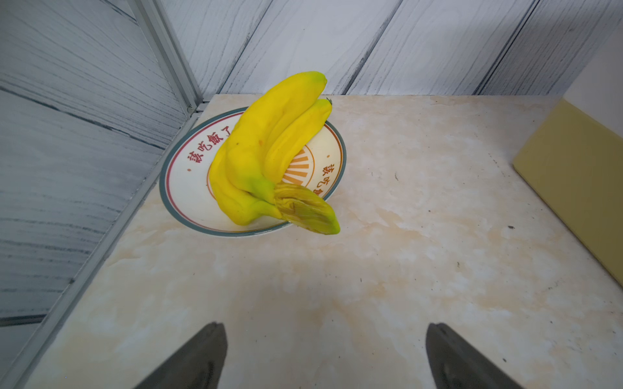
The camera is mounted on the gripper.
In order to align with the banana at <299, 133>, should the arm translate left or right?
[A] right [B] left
B
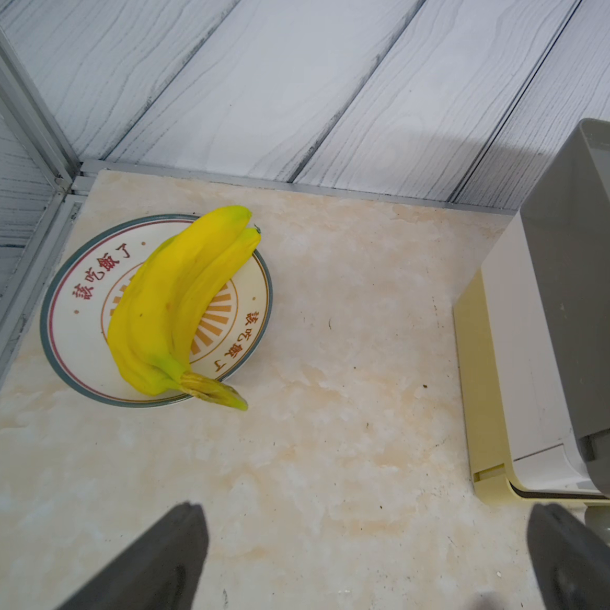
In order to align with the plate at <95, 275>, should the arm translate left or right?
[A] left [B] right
A
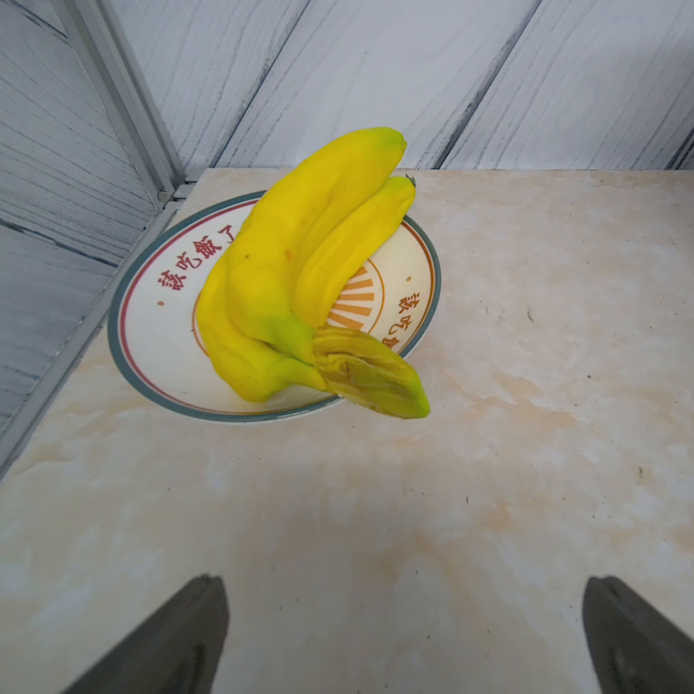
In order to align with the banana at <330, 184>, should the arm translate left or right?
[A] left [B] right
A
